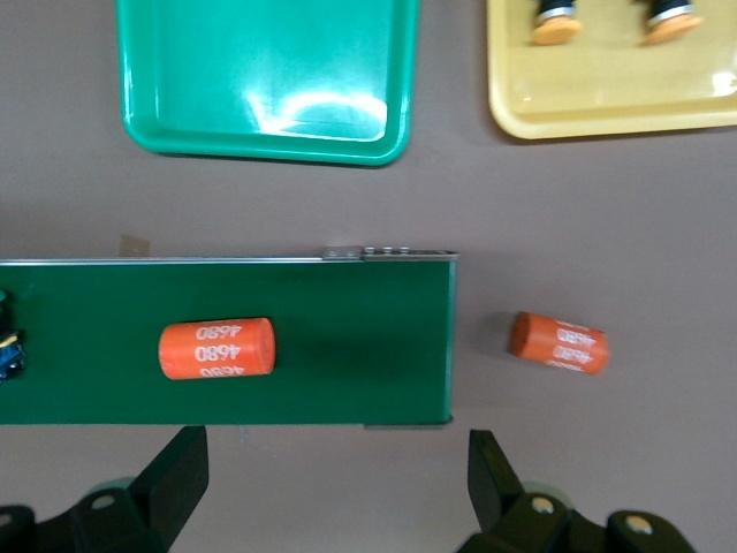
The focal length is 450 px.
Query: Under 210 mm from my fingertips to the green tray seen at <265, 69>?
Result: No
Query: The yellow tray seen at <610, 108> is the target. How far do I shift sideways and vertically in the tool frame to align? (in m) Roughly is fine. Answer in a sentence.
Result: To line the gripper up with the yellow tray seen at <610, 108> in its own frame, it should move 0.23 m to the right and 0.19 m up.
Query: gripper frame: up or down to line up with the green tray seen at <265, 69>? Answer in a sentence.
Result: For pointing at the green tray seen at <265, 69>, the required vertical shift in the end effector's frame is up.
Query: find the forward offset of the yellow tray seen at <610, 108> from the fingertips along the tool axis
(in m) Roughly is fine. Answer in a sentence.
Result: The along-axis distance from the fingertips to the yellow tray seen at <610, 108> works out to 0.26 m.
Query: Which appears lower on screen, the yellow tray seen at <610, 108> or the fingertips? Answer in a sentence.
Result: In the picture, the fingertips appear lower than the yellow tray seen at <610, 108>.
